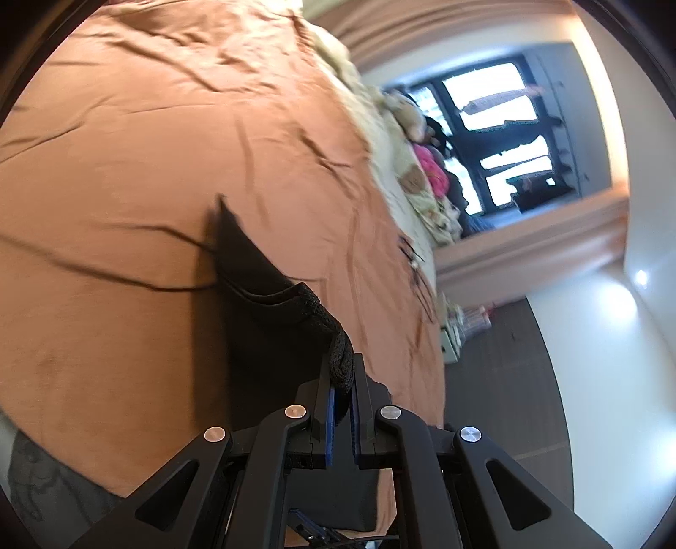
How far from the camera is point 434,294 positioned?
1333 mm

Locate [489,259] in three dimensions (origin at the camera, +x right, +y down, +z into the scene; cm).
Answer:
(112.8, -25.8, 172.6)

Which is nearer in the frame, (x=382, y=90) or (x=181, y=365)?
(x=181, y=365)

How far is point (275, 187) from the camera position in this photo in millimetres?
423

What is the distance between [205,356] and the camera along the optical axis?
0.23 metres

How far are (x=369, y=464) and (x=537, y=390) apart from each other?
1.95 m

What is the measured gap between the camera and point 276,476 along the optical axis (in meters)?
0.05

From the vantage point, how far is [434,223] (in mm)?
1728

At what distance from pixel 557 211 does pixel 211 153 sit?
2210mm

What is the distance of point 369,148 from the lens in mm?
864

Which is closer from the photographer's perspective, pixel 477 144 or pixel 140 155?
pixel 140 155

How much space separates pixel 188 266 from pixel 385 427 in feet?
0.82

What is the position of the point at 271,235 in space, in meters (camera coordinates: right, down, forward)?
(-0.106, -0.089, 0.383)

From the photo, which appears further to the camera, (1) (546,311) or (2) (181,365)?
(1) (546,311)

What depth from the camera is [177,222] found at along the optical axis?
0.776 ft

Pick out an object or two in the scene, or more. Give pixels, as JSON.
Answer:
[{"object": "bed", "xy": [127, 178]}]

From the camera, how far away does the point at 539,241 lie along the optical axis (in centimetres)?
158.1

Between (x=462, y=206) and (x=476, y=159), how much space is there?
46.1cm
